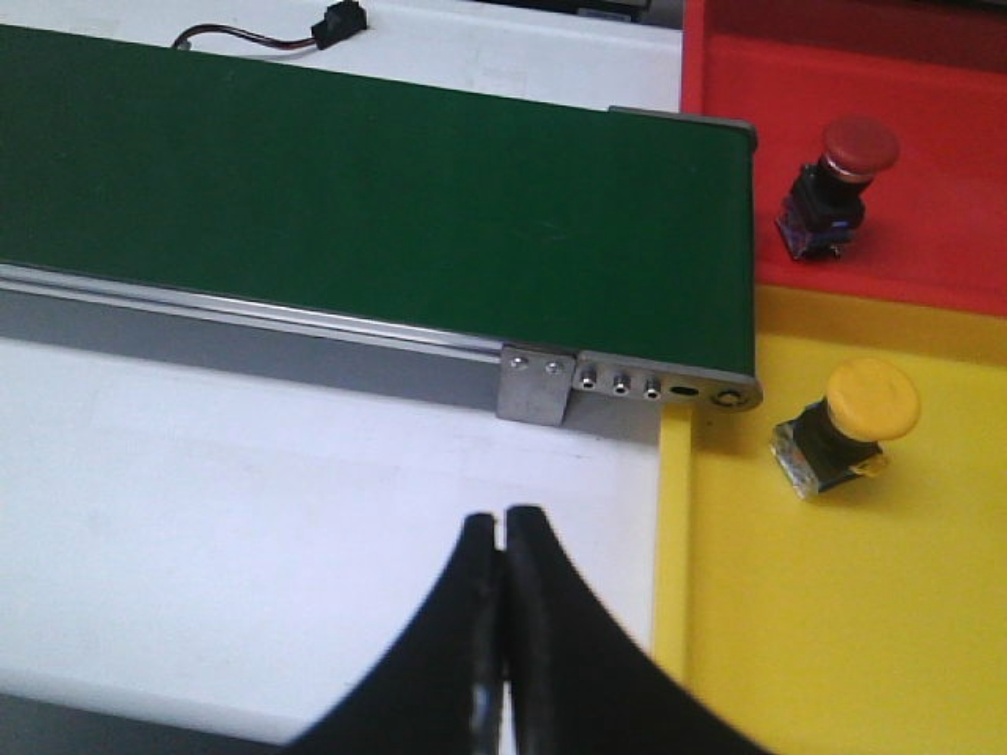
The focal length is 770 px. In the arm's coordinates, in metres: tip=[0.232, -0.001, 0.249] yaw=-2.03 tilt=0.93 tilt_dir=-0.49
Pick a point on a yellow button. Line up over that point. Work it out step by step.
Yellow button: pixel (872, 397)
Where the gripper would land: (492, 754)
Offset right in the image ~ 0.158 m
Offset up in the image ~ 0.125 m
Image right, in the arm's axes = (cos(yaw), sin(yaw)) = (cos(-2.03), sin(-2.03)) = (-0.443, -0.896)
Image up, in the arm's axes = (-sin(yaw), cos(yaw)) = (0.896, -0.443)
Move = offset right * image right + offset up * image up = 0.158 * (-0.443, -0.896) + 0.125 * (0.896, -0.443) = (0.042, -0.197) m
Goal = tip + move = (0.232, -0.001) + (0.042, -0.197) = (0.274, -0.198) m
Length of the move = sqrt(0.042**2 + (-0.197)**2) = 0.201 m
Lined up to begin with (within 0.02 m)? 0.201 >= 0.02, so no
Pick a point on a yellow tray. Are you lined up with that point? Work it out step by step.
Yellow tray: pixel (837, 620)
Where the gripper would land: (492, 754)
Offset right in the image ~ 0.155 m
Offset up in the image ~ 0.053 m
Image right, in the arm's axes = (cos(yaw), sin(yaw)) = (cos(-2.03), sin(-2.03)) = (-0.443, -0.896)
Image up, in the arm's axes = (-sin(yaw), cos(yaw)) = (0.896, -0.443)
Move = offset right * image right + offset up * image up = 0.155 * (-0.443, -0.896) + 0.053 * (0.896, -0.443) = (-0.021, -0.162) m
Goal = tip + move = (0.232, -0.001) + (-0.021, -0.162) = (0.211, -0.163) m
Length of the move = sqrt((-0.021)**2 + (-0.162)**2) = 0.163 m
Lined up (within 0.02 m)? 0.163 >= 0.02, so no
